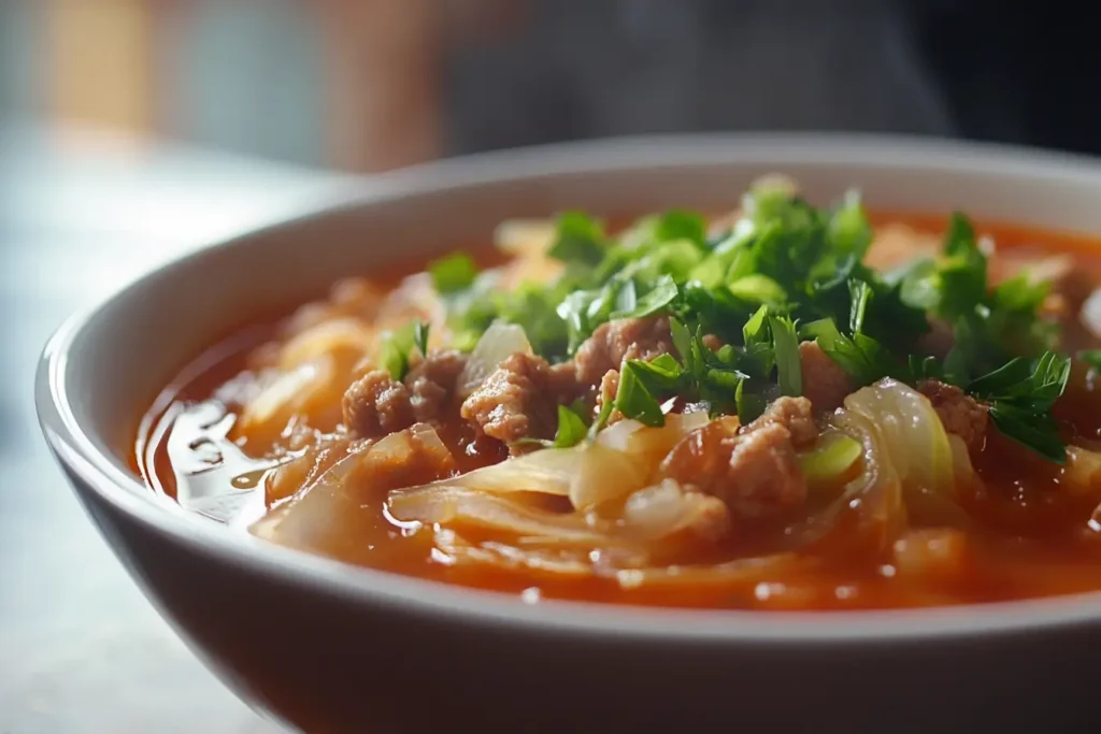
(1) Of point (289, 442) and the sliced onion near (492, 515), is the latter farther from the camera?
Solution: no
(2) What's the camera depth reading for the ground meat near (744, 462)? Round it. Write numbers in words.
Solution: twenty-two centimetres
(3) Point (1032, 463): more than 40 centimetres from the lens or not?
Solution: no
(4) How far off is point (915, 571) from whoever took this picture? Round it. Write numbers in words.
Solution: twenty-two centimetres
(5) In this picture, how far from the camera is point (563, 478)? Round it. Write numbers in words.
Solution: twenty-three centimetres
